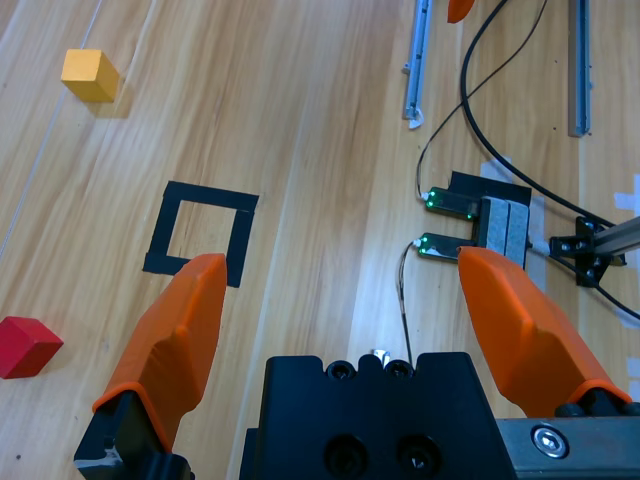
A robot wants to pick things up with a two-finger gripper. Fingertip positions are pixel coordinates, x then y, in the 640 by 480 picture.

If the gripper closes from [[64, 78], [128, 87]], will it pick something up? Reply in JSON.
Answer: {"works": true}

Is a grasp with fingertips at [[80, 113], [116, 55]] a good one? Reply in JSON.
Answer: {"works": true}

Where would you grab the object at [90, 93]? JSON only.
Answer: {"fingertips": [[71, 98], [122, 69]]}

